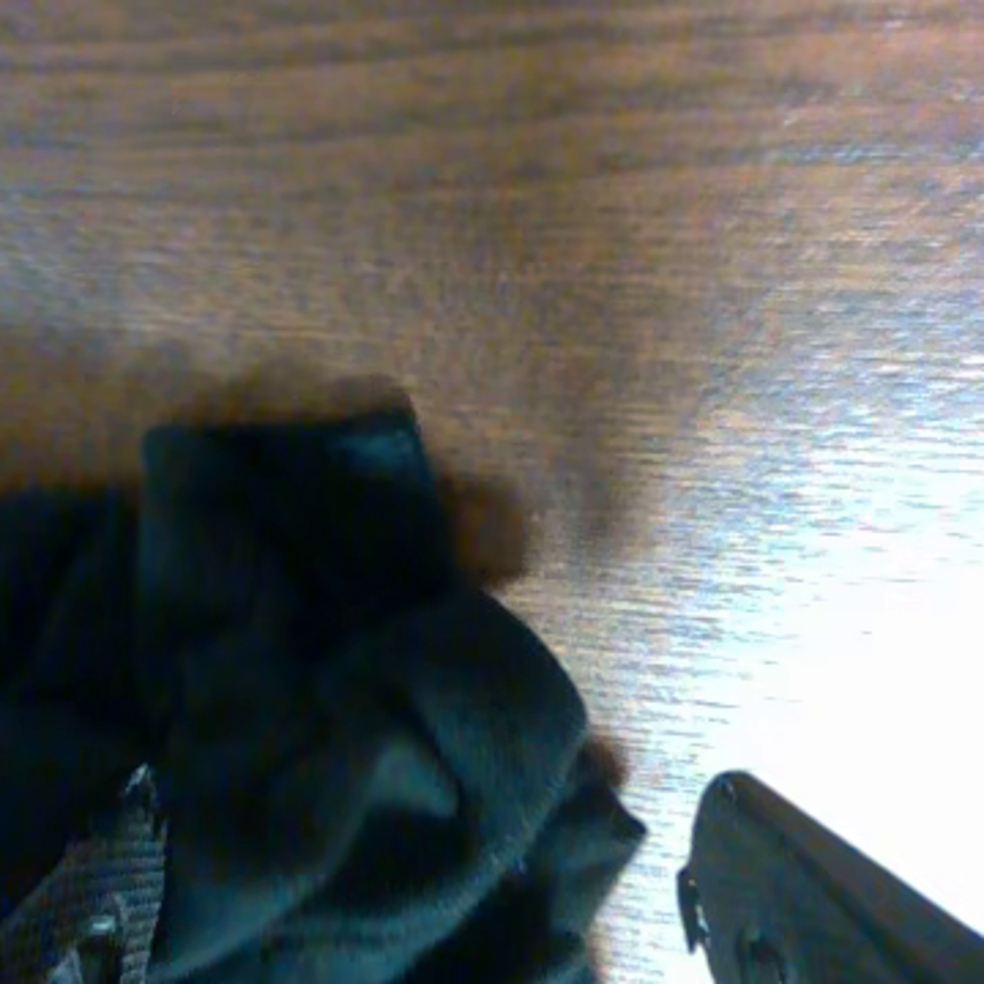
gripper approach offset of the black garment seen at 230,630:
3.1 centimetres
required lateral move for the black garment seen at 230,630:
left
